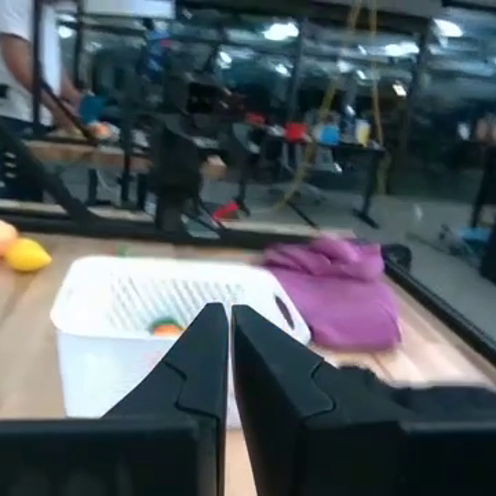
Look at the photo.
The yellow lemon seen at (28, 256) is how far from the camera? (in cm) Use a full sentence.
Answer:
Relative to the camera, the yellow lemon seen at (28, 256) sits at a depth of 58.7 cm.
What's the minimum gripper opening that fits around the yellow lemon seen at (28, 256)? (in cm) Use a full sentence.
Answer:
Edge to edge, the yellow lemon seen at (28, 256) spans 4.7 cm.
